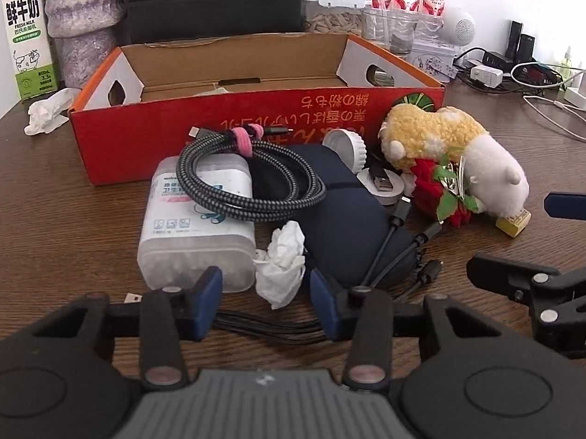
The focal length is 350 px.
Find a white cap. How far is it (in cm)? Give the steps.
Location: (345, 143)
Endpoints: (331, 130), (365, 161)
Span in the image = √((365 − 331)² + (161 − 130)²) = 46 px
Actual span ≈ 3.8 cm
Distance from the camera = focal length × actual span / span in the image = 350 × 3.8 / 46 = 28.9 cm
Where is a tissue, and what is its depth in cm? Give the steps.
Location: (279, 266)
Endpoints: (279, 229), (279, 308)
Span in the image = 308 − 229 = 79 px
Actual span ≈ 4.0 cm
Distance from the camera = focal length × actual span / span in the image = 350 × 4.0 / 79 = 17.7 cm
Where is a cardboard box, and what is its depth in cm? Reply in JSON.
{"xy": [134, 115], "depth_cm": 24.2}
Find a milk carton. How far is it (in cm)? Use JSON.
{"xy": [26, 31], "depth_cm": 41.9}
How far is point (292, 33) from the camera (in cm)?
45.0
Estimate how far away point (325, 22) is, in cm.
48.7
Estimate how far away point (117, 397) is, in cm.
5.0
